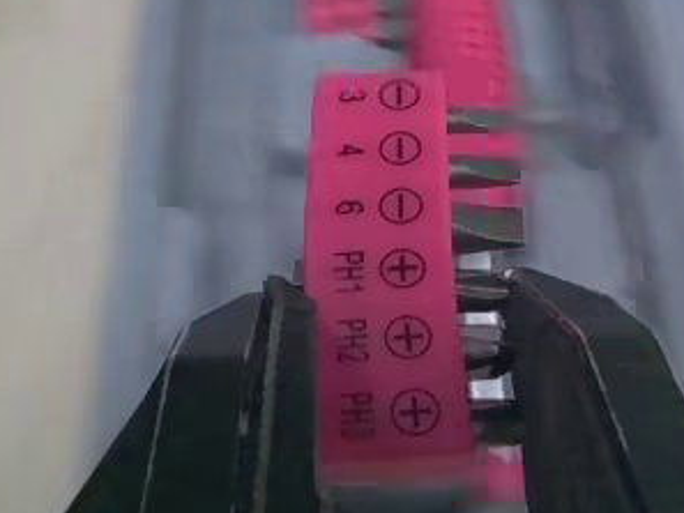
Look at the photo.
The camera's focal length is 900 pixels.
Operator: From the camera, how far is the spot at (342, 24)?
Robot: roughly 19.9 centimetres
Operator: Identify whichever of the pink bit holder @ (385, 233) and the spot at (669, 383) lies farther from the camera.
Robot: the pink bit holder @ (385, 233)
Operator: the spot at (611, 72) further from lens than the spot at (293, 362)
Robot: yep
